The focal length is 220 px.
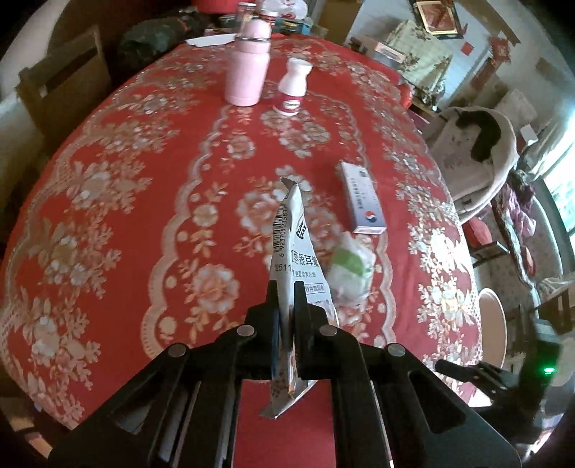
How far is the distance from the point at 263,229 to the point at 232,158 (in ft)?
0.390

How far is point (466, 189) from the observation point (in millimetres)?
675

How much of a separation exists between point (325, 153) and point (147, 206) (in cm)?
27.9

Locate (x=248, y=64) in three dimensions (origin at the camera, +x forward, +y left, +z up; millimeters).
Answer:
(281, 60, 279)

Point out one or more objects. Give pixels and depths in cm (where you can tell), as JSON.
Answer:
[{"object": "small white bottle", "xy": [293, 86], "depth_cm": 32.3}, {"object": "pink bottle", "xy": [249, 68], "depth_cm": 28.9}, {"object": "red tablecloth", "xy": [144, 180], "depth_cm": 23.8}, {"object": "white snack bag", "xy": [293, 248]}, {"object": "pale round bin", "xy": [494, 324]}]

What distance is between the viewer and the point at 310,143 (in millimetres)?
349

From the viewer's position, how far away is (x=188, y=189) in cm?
24.9

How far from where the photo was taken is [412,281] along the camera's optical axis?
0.897 feet

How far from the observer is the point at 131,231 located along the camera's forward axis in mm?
206

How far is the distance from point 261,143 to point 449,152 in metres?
1.000

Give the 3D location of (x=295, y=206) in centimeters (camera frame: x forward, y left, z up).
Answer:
(13.8, -0.7, 1.8)

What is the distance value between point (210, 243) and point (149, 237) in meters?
0.071

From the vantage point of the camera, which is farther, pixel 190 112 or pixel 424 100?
pixel 424 100

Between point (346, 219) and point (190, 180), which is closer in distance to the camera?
point (190, 180)

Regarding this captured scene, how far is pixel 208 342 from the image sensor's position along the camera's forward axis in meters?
0.181

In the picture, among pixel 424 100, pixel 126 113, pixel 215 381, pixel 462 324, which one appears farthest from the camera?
pixel 424 100

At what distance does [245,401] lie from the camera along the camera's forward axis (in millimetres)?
162

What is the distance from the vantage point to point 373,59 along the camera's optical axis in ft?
2.049
